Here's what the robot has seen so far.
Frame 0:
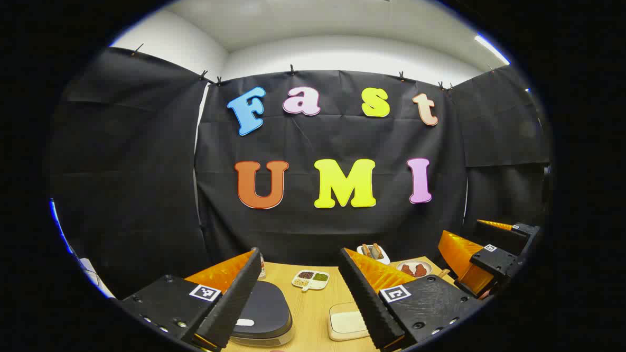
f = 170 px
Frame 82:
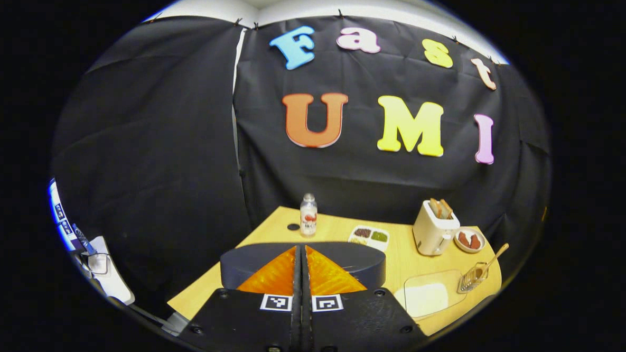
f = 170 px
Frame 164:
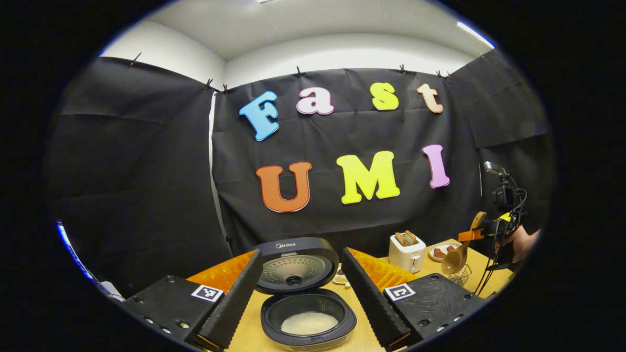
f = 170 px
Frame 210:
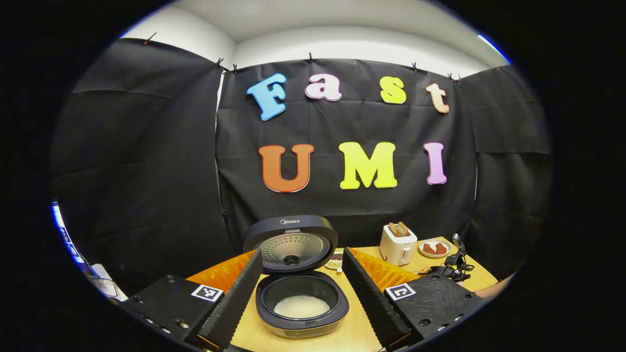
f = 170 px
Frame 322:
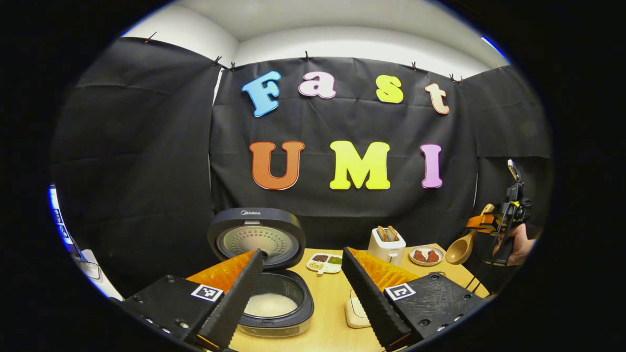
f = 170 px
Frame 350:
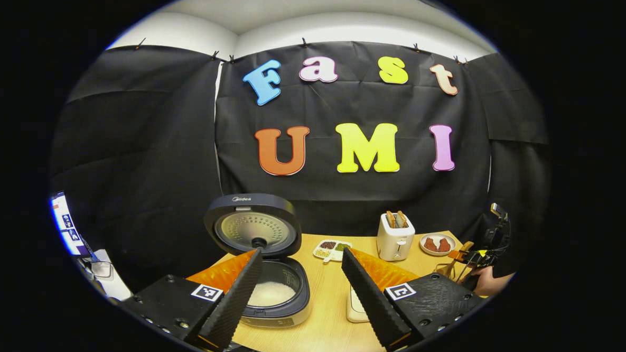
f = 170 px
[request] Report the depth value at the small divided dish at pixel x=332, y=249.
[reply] about 68.6cm
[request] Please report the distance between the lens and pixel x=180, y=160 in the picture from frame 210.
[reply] about 66.7cm
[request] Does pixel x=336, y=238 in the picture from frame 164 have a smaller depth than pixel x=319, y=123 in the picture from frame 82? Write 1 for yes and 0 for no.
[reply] 0
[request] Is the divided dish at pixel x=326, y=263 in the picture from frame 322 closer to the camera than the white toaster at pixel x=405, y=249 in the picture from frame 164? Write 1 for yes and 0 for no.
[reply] 0
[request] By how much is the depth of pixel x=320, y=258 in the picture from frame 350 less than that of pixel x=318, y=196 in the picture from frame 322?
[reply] 30.8cm
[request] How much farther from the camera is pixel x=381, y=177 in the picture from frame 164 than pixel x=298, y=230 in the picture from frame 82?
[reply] 27.3cm
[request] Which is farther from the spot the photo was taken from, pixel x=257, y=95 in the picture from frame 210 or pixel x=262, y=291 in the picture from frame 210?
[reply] pixel x=257, y=95 in the picture from frame 210
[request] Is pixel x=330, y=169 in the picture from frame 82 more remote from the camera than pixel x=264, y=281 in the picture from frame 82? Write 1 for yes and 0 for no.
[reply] 1
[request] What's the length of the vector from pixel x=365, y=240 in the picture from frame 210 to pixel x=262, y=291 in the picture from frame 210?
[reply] about 77.6cm
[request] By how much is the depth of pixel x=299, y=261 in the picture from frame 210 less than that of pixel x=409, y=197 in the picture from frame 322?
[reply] 42.9cm
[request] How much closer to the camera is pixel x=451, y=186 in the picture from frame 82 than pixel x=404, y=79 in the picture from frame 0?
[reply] 21.8cm
